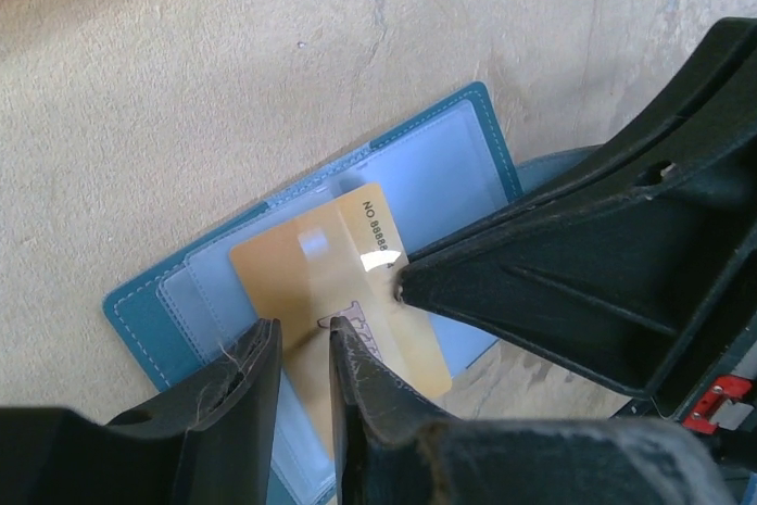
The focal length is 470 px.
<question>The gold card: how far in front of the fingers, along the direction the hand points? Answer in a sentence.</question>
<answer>I'd say 1.8 cm.</answer>
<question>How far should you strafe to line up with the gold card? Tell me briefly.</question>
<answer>0.5 cm to the right.</answer>
